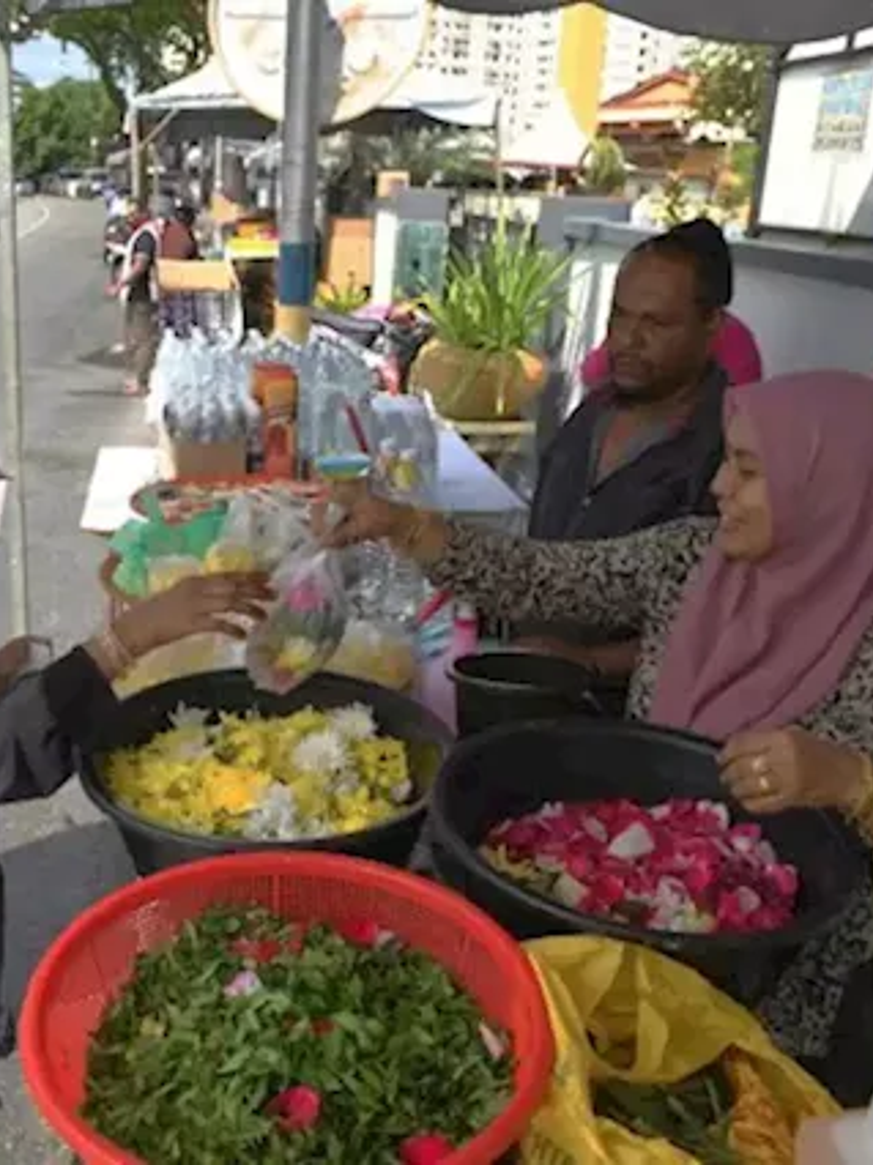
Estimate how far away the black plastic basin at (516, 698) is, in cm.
232.4
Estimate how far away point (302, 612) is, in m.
2.092
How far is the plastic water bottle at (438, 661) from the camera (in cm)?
280.7
